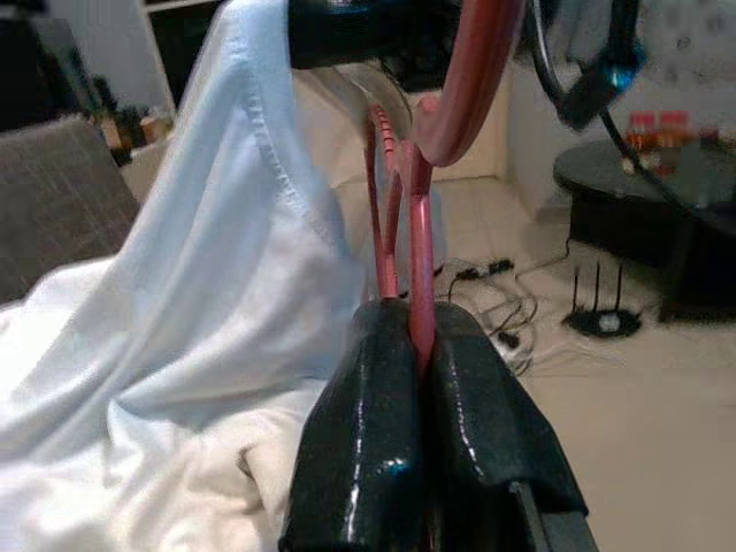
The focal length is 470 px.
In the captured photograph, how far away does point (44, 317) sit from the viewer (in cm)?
30.1

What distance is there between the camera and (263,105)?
201mm

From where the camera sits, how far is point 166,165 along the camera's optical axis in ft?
0.685

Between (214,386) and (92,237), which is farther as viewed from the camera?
(92,237)

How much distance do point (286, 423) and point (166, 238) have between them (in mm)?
101

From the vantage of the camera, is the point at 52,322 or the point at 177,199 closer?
the point at 177,199

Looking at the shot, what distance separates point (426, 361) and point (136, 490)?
0.504 ft

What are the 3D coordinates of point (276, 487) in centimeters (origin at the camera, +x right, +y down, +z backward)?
(-3.8, 8.7, -19.1)

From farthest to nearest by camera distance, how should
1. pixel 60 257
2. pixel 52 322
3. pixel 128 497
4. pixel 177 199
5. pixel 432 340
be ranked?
pixel 60 257, pixel 52 322, pixel 177 199, pixel 128 497, pixel 432 340

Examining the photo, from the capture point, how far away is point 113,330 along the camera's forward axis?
0.742 feet

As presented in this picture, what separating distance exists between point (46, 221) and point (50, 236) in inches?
0.69

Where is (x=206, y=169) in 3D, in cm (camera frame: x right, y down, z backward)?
(-7.1, -4.7, -20.4)

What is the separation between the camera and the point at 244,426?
0.211 metres

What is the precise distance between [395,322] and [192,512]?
0.145 meters

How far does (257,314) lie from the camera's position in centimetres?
21.7

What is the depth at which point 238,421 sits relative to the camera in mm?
213

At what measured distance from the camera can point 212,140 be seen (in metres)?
0.202

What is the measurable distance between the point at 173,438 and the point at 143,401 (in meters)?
0.029

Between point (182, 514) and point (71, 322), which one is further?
point (71, 322)

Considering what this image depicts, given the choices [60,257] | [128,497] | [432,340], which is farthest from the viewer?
[60,257]

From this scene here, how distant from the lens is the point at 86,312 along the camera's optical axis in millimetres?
226

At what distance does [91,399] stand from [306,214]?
0.132 metres

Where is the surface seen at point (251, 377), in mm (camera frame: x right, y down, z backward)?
(-56, 49, -223)
